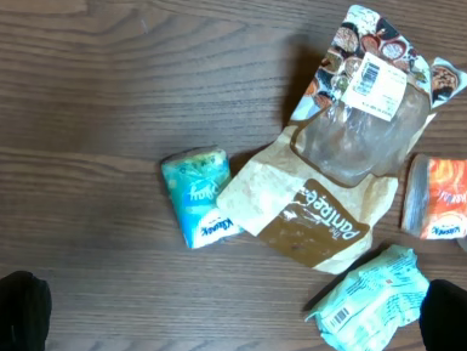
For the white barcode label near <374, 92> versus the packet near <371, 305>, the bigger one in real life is the packet.
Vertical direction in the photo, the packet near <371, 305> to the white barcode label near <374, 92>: up.
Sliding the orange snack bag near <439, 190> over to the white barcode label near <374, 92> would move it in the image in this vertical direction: up.
